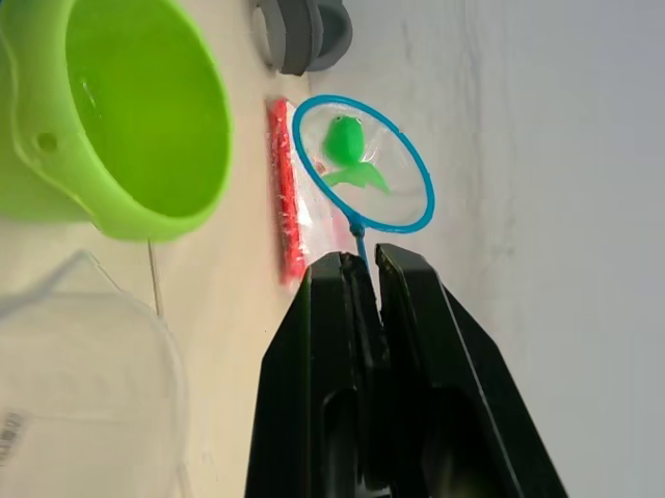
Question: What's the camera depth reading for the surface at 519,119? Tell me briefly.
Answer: Depth: 0.593 metres.

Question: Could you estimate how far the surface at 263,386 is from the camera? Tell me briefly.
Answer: Maybe 0.062 metres.

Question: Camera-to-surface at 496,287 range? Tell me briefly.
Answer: 0.632 metres or so.

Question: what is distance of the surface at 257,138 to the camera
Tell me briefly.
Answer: About 0.459 metres.

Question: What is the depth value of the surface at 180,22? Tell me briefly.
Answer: Approximately 0.179 metres.

